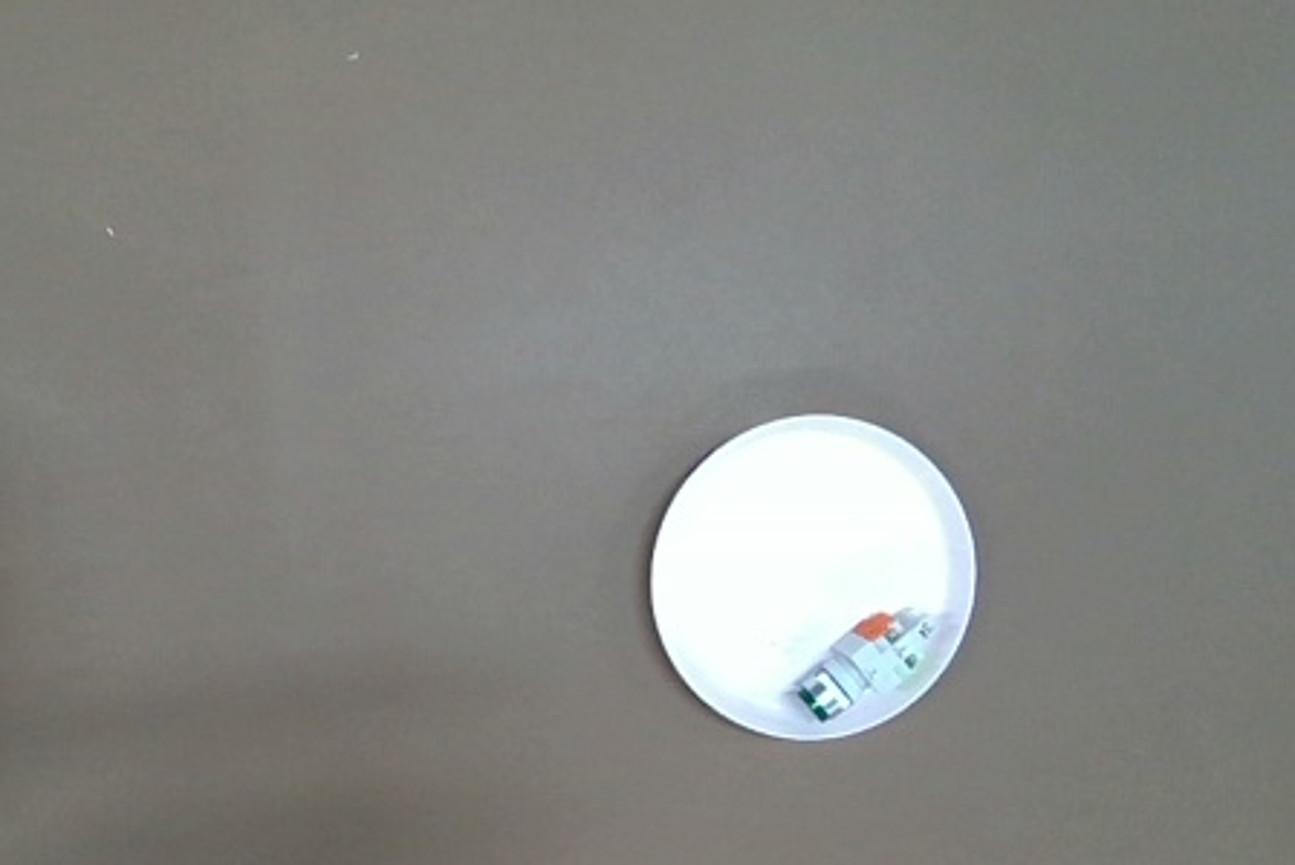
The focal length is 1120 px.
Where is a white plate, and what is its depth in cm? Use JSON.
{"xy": [813, 525], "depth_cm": 64.2}
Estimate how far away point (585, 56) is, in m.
0.618
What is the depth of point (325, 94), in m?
0.620
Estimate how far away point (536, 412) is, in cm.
64.1
